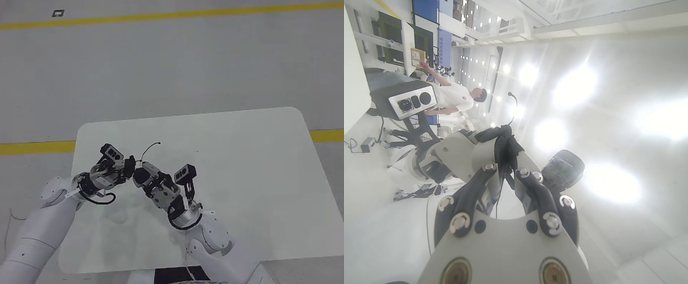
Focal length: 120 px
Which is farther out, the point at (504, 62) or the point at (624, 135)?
point at (504, 62)
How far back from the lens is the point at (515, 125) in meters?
4.58
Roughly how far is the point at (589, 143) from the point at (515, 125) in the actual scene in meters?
2.58
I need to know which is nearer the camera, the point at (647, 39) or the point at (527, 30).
point at (647, 39)
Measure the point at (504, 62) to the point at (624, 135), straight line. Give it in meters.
4.85
